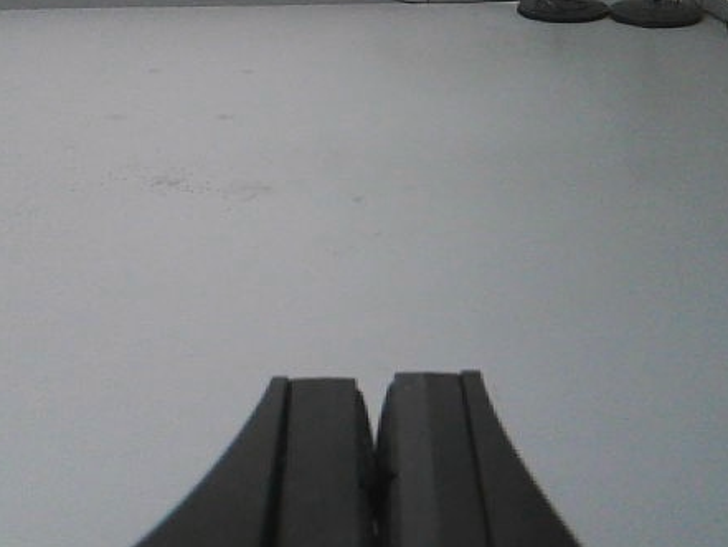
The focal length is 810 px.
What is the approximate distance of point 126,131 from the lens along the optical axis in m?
2.53

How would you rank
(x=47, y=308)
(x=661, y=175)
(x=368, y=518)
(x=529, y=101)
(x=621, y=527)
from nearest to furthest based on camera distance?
(x=368, y=518), (x=621, y=527), (x=47, y=308), (x=661, y=175), (x=529, y=101)

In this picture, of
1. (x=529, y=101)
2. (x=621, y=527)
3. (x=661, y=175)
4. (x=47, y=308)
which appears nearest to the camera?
(x=621, y=527)

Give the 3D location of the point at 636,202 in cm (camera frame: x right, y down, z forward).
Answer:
(69.2, -18.0, 206.4)

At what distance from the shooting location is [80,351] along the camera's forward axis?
62.95 inches

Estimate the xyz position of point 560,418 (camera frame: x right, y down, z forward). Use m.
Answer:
(0.335, 0.247, 1.409)

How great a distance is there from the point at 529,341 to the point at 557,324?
0.09 metres

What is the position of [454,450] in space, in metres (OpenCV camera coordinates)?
(0.014, 0.027, 0.126)

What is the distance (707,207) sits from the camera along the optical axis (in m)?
2.03

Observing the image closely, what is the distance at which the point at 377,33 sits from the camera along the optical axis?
338.9 cm

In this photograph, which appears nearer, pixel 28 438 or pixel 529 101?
pixel 28 438

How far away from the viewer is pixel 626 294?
1.71m

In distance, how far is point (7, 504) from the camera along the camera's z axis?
1.28m

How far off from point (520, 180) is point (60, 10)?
2.60 metres

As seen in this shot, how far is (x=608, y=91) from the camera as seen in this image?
273.4cm

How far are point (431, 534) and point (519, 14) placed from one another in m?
3.74

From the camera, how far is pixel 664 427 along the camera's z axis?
138.6 centimetres

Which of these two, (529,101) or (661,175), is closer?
(661,175)

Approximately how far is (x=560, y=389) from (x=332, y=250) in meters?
0.65

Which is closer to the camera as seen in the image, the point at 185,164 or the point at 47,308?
the point at 47,308

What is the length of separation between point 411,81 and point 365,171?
75.1cm

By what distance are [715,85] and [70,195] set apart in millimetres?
2116

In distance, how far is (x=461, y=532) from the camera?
0.11 meters
